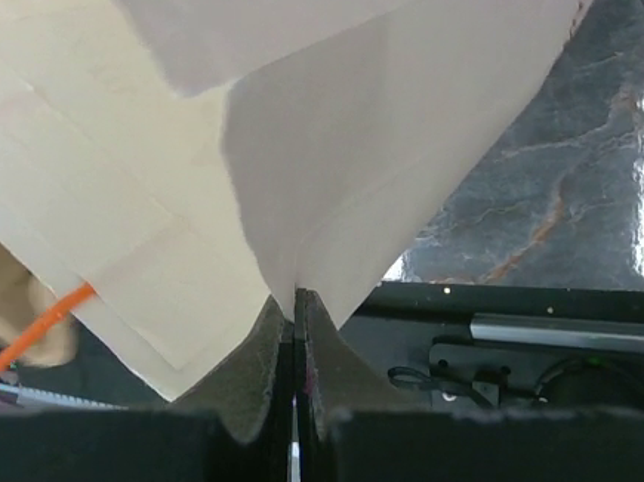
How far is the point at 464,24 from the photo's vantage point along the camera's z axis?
0.524ft

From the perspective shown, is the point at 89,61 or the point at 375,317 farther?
the point at 375,317

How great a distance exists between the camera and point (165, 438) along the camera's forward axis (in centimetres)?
3.3

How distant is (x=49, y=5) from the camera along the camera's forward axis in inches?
8.44

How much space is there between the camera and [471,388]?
392 millimetres

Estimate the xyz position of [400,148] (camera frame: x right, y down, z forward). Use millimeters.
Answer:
(21, -25, 154)

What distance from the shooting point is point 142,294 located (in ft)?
0.616

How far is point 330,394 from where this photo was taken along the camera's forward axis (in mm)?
81

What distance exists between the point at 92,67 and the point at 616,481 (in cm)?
22.8

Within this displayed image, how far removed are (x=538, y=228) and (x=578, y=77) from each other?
90 mm

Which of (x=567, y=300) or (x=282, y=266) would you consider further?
(x=567, y=300)

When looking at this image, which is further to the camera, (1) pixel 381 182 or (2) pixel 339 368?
(1) pixel 381 182

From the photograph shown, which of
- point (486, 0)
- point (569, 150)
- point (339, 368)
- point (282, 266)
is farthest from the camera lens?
point (569, 150)

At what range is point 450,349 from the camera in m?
0.393

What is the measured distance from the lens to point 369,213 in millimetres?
159

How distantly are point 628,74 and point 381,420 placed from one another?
0.335 meters

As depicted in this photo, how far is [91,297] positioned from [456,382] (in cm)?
27.8

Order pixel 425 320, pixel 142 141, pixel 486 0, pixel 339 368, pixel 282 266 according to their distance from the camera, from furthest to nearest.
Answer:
pixel 425 320 → pixel 142 141 → pixel 486 0 → pixel 282 266 → pixel 339 368

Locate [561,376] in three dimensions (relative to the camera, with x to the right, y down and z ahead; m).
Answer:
(0.139, 0.078, 0.341)

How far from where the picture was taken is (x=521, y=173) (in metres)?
0.347

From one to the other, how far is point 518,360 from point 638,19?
0.208 metres

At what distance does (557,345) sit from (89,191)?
0.942ft

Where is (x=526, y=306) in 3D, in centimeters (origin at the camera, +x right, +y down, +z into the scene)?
(12.9, 4.1, 37.2)
